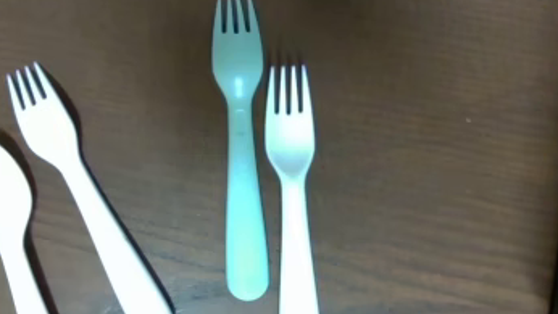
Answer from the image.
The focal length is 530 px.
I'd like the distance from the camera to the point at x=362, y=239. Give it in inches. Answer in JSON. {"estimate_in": 11.1}
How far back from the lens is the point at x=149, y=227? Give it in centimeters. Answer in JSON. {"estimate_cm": 27.1}
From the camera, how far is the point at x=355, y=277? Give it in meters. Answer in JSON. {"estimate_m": 0.280}
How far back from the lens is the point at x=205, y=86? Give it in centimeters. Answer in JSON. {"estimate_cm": 27.8}
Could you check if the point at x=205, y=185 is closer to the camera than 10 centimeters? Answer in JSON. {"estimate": false}
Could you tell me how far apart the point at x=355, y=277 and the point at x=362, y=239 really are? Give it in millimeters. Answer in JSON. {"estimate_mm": 21}
